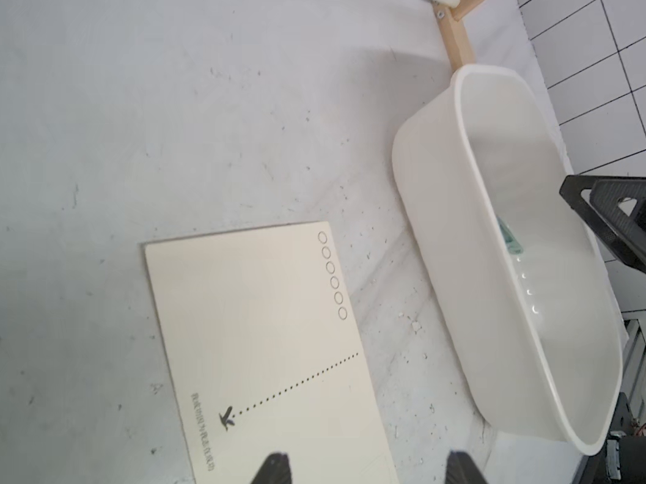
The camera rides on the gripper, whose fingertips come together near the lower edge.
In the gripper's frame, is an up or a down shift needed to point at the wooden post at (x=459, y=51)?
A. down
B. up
B
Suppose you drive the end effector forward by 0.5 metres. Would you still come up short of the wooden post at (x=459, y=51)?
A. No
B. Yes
A
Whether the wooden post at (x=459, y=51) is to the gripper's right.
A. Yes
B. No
A
